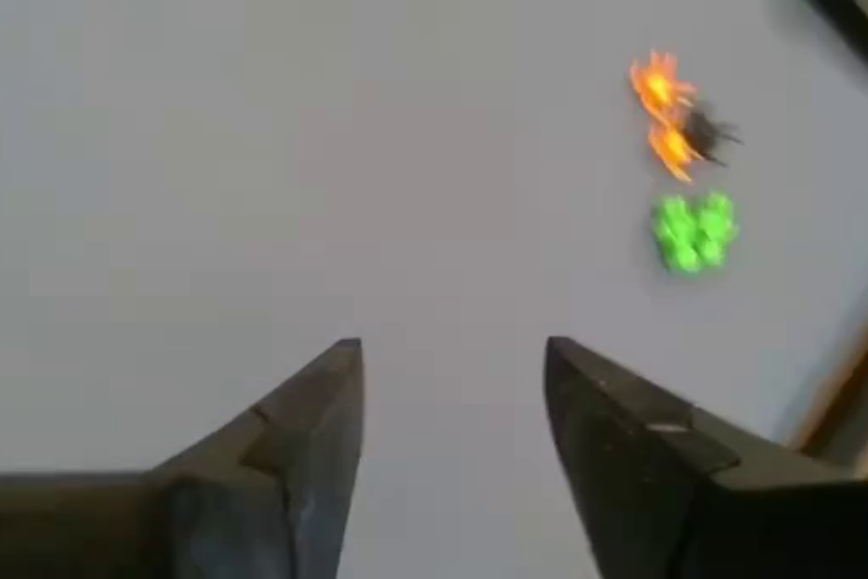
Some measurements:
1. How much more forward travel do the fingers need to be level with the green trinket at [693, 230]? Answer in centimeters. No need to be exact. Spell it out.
Sixteen centimetres.
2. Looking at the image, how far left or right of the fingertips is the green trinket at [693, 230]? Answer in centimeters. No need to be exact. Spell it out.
Right: thirteen centimetres.
